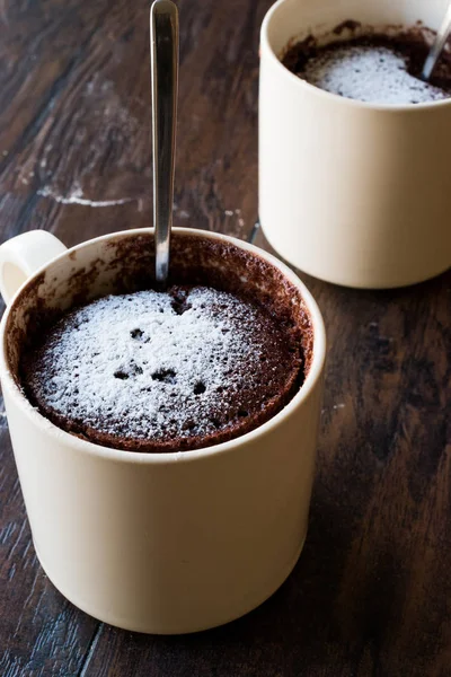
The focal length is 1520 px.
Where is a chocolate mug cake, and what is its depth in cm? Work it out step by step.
Pixel: (167, 365)
Endpoints: (23, 383), (302, 344)
Span in the image = sqrt((302 - 23)^2 + (383 - 344)^2) = 282 px
Physical span ≈ 7.5 cm
Depth = focal length * physical span / span in the image = 1520 * 7.5 / 282 = 40.4 cm
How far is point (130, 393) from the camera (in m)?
0.395
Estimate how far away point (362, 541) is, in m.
0.449
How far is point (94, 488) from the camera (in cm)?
37.7
